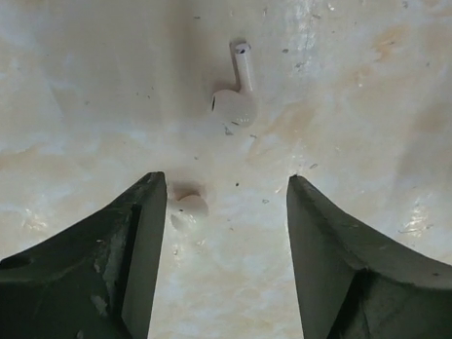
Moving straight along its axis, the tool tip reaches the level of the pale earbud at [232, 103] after 0.036 metres.
